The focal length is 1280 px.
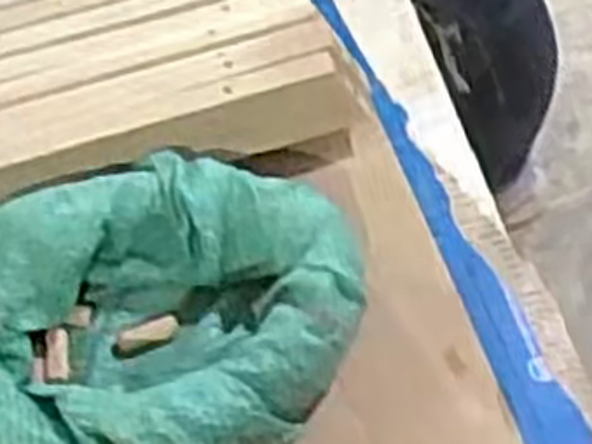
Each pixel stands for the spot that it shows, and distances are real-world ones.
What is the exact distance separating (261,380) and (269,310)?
0.190 ft

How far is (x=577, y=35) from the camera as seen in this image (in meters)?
1.856

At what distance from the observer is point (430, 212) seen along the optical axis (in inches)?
30.55

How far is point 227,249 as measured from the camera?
2.365 ft

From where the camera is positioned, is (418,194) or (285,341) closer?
(285,341)

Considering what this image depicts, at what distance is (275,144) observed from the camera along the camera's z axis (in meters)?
0.793

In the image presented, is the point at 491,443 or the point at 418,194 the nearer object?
the point at 491,443

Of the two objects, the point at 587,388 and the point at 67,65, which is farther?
the point at 67,65

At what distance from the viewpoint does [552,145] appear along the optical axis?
5.795 ft

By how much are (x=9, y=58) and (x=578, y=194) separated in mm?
1019

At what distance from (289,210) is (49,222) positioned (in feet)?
0.428

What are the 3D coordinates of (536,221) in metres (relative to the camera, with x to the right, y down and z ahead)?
(0.320, -0.001, 1.689)

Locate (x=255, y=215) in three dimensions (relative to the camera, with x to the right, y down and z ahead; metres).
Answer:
(-0.022, -0.003, 0.713)

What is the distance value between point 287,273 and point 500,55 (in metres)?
0.767

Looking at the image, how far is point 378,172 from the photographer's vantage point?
791 millimetres

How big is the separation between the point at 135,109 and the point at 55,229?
0.094 meters

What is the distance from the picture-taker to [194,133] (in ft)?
2.529

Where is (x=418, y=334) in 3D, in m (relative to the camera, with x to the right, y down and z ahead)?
(0.070, 0.064, 0.731)

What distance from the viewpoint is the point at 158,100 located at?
769mm

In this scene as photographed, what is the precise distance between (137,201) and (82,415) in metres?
0.134

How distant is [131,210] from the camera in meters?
0.724
